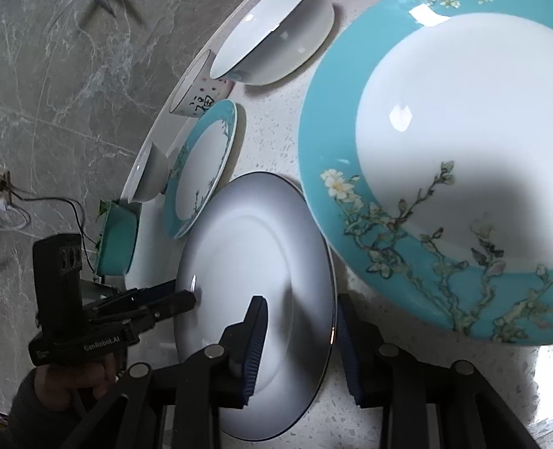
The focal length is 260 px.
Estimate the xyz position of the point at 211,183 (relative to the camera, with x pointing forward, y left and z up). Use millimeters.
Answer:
(265, 69, 44)

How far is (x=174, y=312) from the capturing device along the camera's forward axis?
201 millimetres

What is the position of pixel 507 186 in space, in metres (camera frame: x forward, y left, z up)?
(0.069, -0.089, 0.016)

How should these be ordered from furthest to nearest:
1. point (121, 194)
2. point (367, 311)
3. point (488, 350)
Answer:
point (121, 194), point (367, 311), point (488, 350)

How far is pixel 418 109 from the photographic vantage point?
0.349 feet

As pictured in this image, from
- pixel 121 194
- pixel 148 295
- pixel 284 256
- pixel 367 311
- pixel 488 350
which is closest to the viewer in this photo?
pixel 488 350

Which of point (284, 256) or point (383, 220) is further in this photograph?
point (284, 256)

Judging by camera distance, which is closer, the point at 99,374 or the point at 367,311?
the point at 367,311

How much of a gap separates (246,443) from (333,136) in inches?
9.02

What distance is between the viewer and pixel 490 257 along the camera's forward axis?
69 millimetres

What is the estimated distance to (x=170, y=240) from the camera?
0.355m

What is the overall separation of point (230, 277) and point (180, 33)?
0.472 metres

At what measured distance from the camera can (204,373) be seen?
0.215 feet

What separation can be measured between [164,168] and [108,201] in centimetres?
32.6

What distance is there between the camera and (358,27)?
0.120m

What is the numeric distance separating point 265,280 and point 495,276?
0.429ft

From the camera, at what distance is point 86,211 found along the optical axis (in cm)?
59.6

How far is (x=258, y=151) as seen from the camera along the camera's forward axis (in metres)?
0.225

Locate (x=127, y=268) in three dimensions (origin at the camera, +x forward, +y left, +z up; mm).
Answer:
(561, 377, -106)

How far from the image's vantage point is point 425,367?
0.063 metres

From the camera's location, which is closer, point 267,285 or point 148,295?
point 267,285

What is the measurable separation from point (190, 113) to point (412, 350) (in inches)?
14.70

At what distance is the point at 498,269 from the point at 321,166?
0.296 feet
